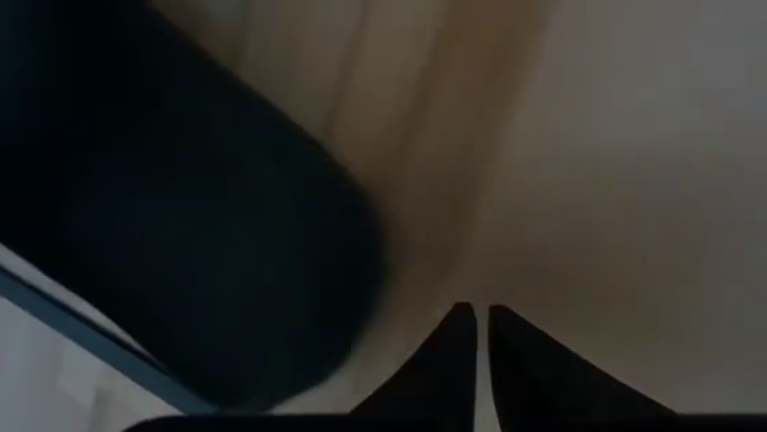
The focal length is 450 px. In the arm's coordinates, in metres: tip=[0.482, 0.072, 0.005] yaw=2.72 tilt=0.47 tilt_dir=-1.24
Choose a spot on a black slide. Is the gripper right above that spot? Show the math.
Black slide: at (177, 218)
Going straight down, the gripper lands at: (485, 325)
Gap right in the picture ≈ -0.094 m
Gap up in the picture ≈ 0.029 m
Picture right, in the arm's axes = (cos(yaw), sin(yaw)) = (cos(2.72), sin(2.72)) = (-0.912, 0.409)
Picture up, in the arm's axes = (-sin(yaw), cos(yaw)) = (-0.409, -0.912)
Move = gap right · picture right + gap up · picture up = -0.094 · (-0.912, 0.409) + 0.029 · (-0.409, -0.912) = (0.074, -0.065) m
Target = tip + move = (0.482, 0.072) + (0.074, -0.065) = (0.556, 0.007) m
Length of the move = √(0.074² + (-0.065)²) = 0.098 m
Lined up (within 0.02 m)? 0.098 ≥ 0.02, so no
